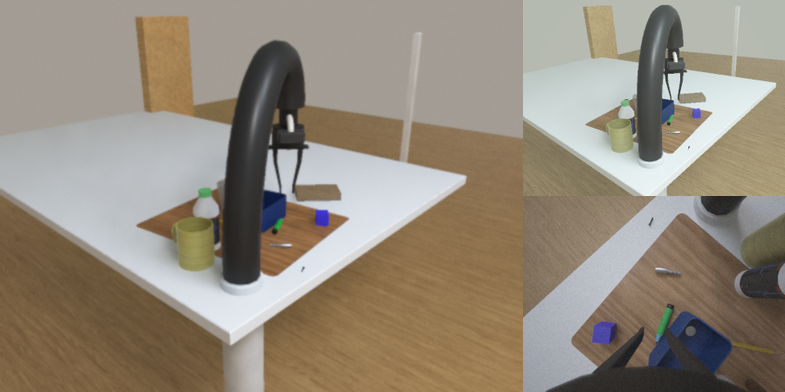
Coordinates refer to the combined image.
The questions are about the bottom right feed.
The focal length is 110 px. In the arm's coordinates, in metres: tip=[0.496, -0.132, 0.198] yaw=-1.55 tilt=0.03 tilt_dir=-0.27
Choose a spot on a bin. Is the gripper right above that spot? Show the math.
Bin: pixel (696, 343)
Spot straight below the gripper: (654, 315)
Offset right in the image ≈ 0.090 m
Offset up in the image ≈ -0.056 m
Image right, in the arm's axes = (cos(yaw), sin(yaw)) = (cos(-1.55), sin(-1.55)) = (0.021, -1.000)
Image up, in the arm's axes = (-sin(yaw), cos(yaw)) = (1.000, 0.021)
Move = offset right × image right + offset up × image up = 0.090 × (0.021, -1.000) + (-0.056) × (1.000, 0.021) = (-0.054, -0.091) m
Target = tip + move = (0.496, -0.132) + (-0.054, -0.091) = (0.442, -0.223) m
Distance to move = √((-0.054)² + (-0.091)²) = 0.106 m
Lined up (within 0.02 m)? 0.106 ≥ 0.02, so no
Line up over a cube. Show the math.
Cube: pixel (604, 332)
Spot straight below the gripper: (654, 315)
Offset right in the image ≈ -0.094 m
Offset up in the image ≈ -0.028 m
Image right, in the arm's axes = (cos(yaw), sin(yaw)) = (cos(-1.55), sin(-1.55)) = (0.021, -1.000)
Image up, in the arm's axes = (-sin(yaw), cos(yaw)) = (1.000, 0.021)
Move = offset right × image right + offset up × image up = -0.094 × (0.021, -1.000) + (-0.028) × (1.000, 0.021) = (-0.030, 0.093) m
Target = tip + move = (0.496, -0.132) + (-0.030, 0.093) = (0.466, -0.039) m
Distance to move = √((-0.030)² + 0.093²) = 0.098 m
Lined up already (within 0.02 m)? 0.098 ≥ 0.02, so no
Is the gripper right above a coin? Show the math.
Coin: pixel (690, 330)
Spot straight below the gripper: (654, 315)
Offset right in the image ≈ 0.075 m
Offset up in the image ≈ -0.029 m
Image right, in the arm's axes = (cos(yaw), sin(yaw)) = (cos(-1.55), sin(-1.55)) = (0.021, -1.000)
Image up, in the arm's axes = (-sin(yaw), cos(yaw)) = (1.000, 0.021)
Move = offset right × image right + offset up × image up = 0.075 × (0.021, -1.000) + (-0.029) × (1.000, 0.021) = (-0.027, -0.076) m
Target = tip + move = (0.496, -0.132) + (-0.027, -0.076) = (0.469, -0.208) m
Distance to move = √((-0.027)² + (-0.076)²) = 0.081 m
Lined up (within 0.02 m)? 0.081 ≥ 0.02, so no
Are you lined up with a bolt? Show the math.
Bolt: pixel (650, 221)
Spot straight below the gripper: (654, 315)
Offset right in the image ≈ -0.013 m
Offset up in the image ≈ 0.197 m
Image right, in the arm's axes = (cos(yaw), sin(yaw)) = (cos(-1.55), sin(-1.55)) = (0.021, -1.000)
Image up, in the arm's axes = (-sin(yaw), cos(yaw)) = (1.000, 0.021)
Move = offset right × image right + offset up × image up = -0.013 × (0.021, -1.000) + 0.197 × (1.000, 0.021) = (0.197, 0.017) m
Target = tip + move = (0.496, -0.132) + (0.197, 0.017) = (0.693, -0.115) m
Distance to move = √(0.197² + 0.017²) = 0.198 m
Lined up (within 0.02 m)? 0.198 ≥ 0.02, so no
